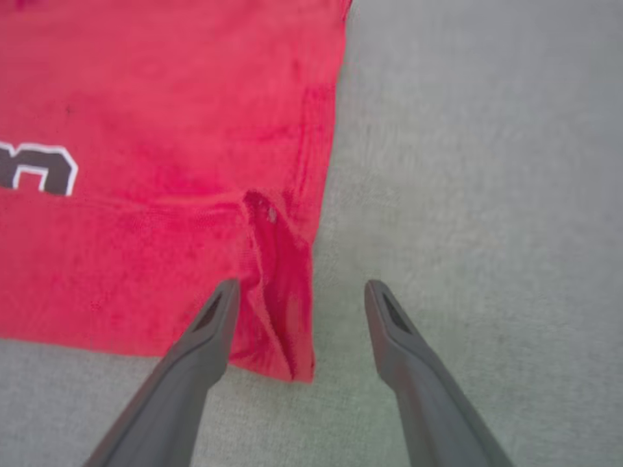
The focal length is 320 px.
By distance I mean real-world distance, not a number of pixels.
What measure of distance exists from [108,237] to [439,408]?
0.152m

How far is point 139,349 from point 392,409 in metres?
0.120

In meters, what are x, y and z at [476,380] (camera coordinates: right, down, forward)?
(0.077, 0.069, 0.153)

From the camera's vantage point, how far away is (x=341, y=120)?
0.183 meters

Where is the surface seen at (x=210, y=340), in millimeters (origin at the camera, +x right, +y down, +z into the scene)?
(-25, 27, 78)

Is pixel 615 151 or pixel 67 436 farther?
pixel 615 151

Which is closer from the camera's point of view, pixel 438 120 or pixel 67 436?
pixel 67 436

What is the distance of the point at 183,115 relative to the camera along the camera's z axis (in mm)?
168

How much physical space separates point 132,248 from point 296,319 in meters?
0.084

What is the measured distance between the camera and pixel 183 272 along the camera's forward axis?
147mm

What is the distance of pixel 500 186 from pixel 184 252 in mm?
170

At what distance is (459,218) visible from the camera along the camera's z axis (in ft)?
0.567

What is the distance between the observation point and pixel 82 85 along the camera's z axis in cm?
17.1

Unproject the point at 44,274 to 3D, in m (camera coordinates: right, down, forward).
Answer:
(-0.128, 0.020, 0.145)

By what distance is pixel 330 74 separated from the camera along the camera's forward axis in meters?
0.179

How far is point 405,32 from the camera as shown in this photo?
207 millimetres

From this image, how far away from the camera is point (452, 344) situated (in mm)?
157

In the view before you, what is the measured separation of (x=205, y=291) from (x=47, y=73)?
16.2cm

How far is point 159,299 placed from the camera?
0.475ft
